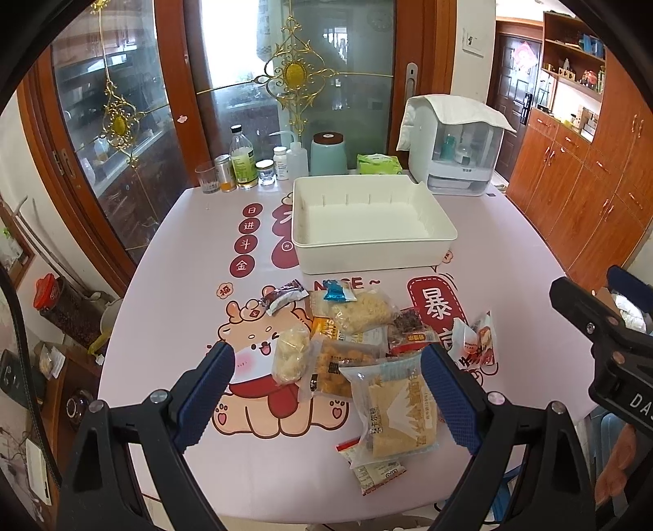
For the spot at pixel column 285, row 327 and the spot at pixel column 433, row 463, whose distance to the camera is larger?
the spot at pixel column 285, row 327
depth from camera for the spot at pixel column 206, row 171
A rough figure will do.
65 cm
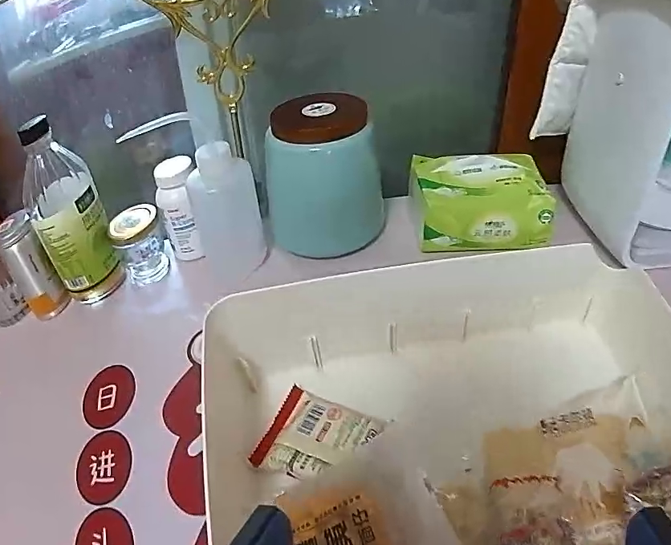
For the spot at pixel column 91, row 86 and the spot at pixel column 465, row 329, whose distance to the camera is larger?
the spot at pixel column 91, row 86
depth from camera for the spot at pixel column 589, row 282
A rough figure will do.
36 cm
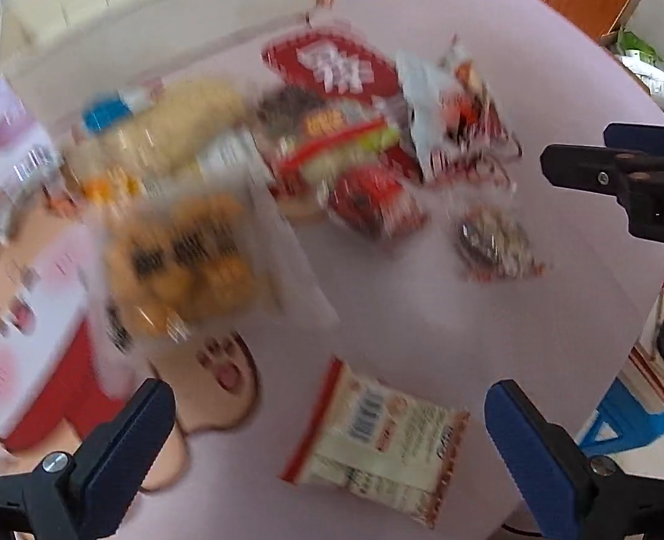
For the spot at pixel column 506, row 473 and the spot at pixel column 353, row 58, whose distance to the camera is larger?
the spot at pixel column 353, row 58
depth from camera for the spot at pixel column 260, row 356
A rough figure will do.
20 cm
